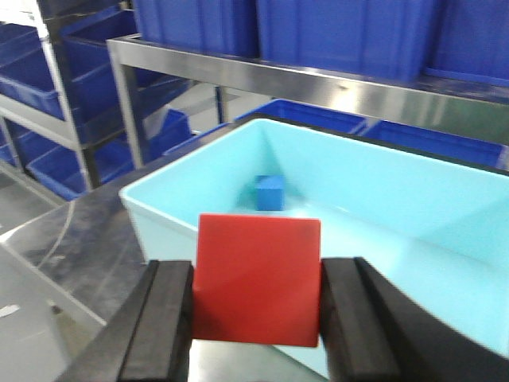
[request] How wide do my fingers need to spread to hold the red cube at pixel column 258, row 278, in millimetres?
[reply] 35 millimetres
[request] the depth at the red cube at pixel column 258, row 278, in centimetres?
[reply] 10.8 centimetres
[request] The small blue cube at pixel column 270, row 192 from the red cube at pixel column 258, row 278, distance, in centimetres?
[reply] 38.1 centimetres
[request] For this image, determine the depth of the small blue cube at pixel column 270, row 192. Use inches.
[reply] 19.2 inches
